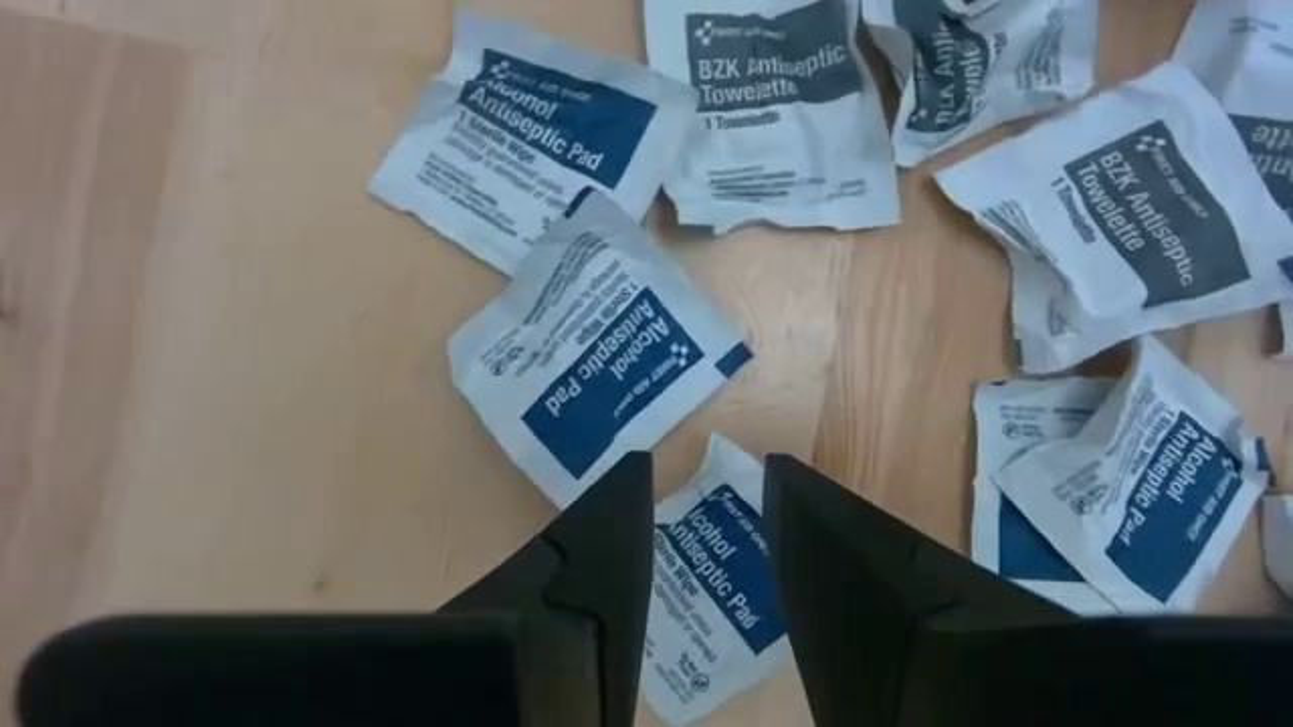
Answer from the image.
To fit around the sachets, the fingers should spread 0.051 m.
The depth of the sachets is 0.131 m.
